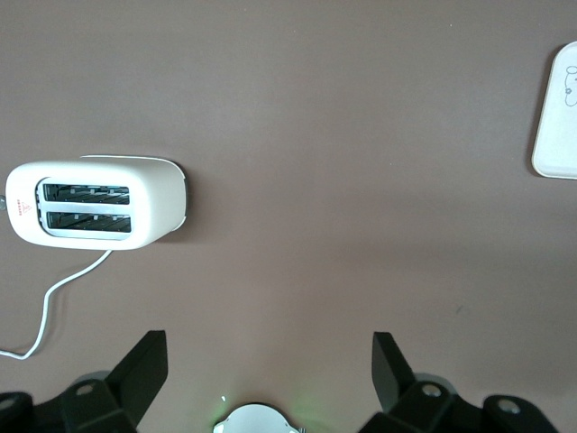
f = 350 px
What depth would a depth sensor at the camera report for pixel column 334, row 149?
25 inches
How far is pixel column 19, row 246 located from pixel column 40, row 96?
12 inches
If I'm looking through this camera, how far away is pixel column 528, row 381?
28 inches
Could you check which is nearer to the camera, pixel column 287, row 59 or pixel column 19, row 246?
pixel column 287, row 59
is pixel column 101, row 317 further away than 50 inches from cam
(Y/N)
N
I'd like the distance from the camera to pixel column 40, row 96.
25 inches
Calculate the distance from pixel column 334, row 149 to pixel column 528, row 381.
24 inches
